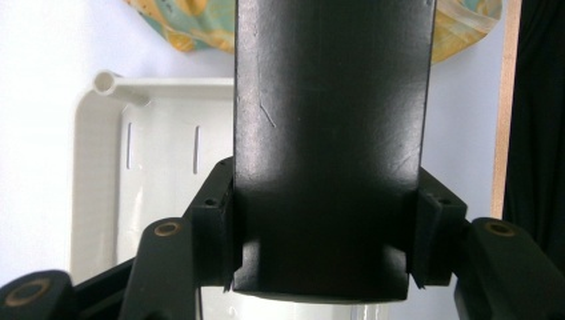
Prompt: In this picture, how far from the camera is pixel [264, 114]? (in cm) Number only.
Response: 7.7

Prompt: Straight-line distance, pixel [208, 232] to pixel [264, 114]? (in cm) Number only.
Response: 3.4

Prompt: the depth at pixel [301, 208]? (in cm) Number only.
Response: 7.8

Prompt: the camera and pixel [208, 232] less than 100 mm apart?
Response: yes

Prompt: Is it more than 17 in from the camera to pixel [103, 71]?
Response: no

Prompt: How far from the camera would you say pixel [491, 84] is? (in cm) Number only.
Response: 18.3

